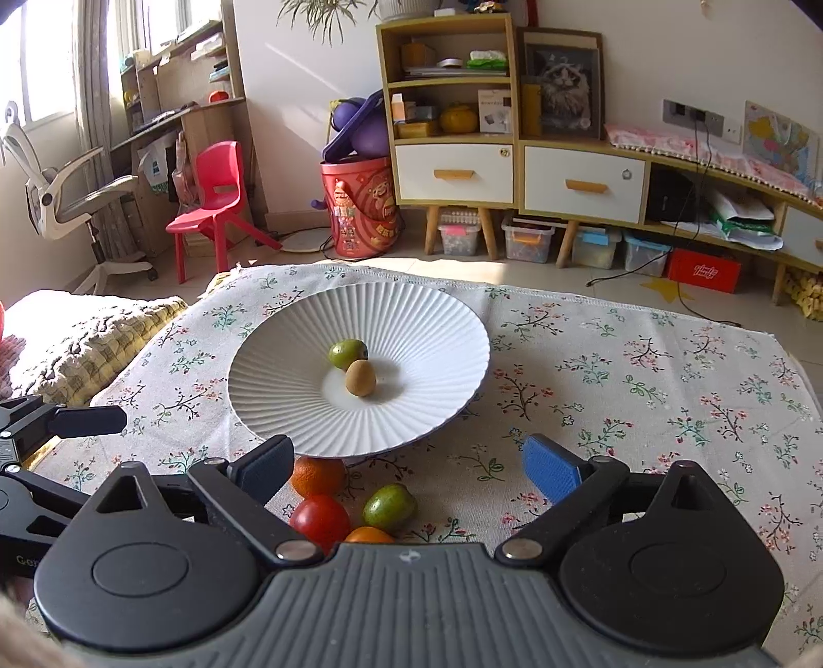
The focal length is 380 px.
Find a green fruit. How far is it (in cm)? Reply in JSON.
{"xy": [347, 353], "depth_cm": 31.6}
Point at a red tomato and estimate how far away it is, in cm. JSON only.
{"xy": [320, 519], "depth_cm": 19.6}
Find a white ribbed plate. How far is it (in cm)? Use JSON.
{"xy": [432, 329], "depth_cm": 33.3}
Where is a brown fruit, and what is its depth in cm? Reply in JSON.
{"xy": [360, 377], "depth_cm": 29.1}
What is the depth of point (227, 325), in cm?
40.7
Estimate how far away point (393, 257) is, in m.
1.297
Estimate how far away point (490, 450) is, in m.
0.256
